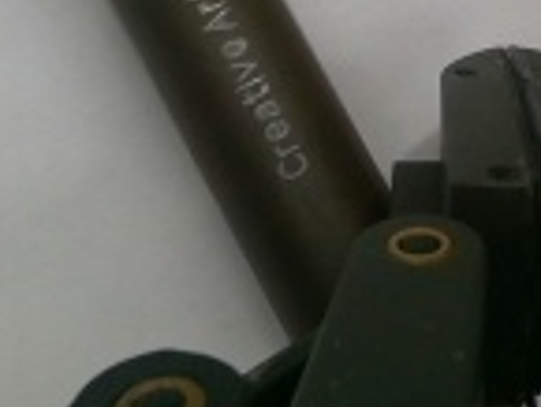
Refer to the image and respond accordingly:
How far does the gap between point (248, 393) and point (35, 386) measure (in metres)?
0.05

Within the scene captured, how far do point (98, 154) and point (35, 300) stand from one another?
19mm

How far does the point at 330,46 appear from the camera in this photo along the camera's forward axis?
0.12 m

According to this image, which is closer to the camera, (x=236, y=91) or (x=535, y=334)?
(x=535, y=334)

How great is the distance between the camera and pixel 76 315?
4.20 inches

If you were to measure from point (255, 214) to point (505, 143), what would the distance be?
0.092 ft

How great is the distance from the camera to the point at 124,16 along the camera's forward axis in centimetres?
10.9

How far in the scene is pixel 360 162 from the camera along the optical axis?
0.292ft

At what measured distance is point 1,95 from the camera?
111 mm

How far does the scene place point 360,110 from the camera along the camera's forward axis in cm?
11.3

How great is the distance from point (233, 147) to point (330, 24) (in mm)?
27

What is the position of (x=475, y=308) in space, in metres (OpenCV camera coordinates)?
(0.016, 0.008, 0.064)

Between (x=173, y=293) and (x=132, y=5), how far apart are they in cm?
3.7

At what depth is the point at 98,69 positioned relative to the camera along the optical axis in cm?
11.3

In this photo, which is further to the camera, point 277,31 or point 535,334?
point 277,31

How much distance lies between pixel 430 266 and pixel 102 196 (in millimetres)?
53

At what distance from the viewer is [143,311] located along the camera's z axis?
107 millimetres

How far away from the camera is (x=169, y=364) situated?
2.59 inches

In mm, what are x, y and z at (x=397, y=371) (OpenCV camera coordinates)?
(9, 12, 59)

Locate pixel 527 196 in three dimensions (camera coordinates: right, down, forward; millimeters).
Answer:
(24, -1, 75)
